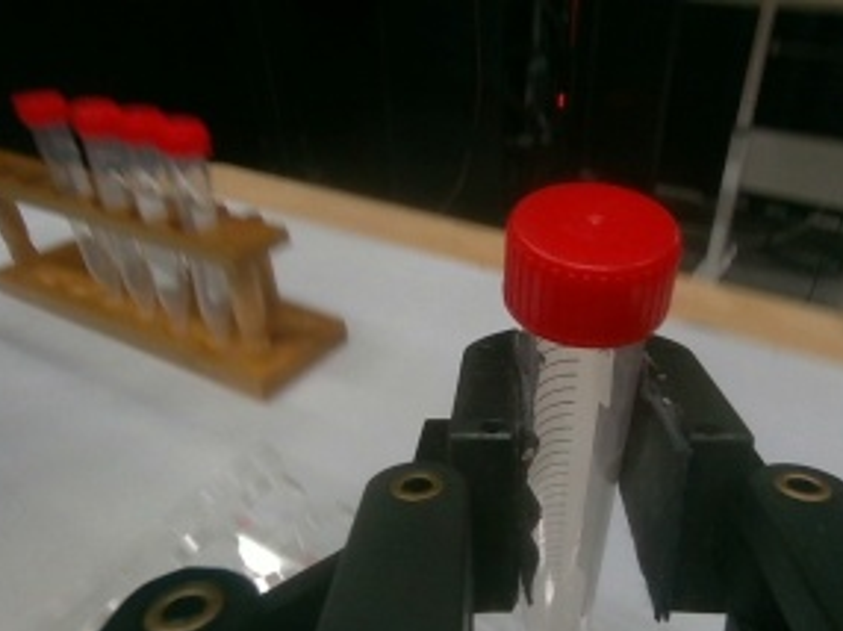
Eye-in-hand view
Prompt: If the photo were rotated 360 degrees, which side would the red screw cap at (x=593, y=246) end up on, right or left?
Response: right

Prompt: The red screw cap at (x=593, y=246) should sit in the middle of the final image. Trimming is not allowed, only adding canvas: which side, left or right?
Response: right

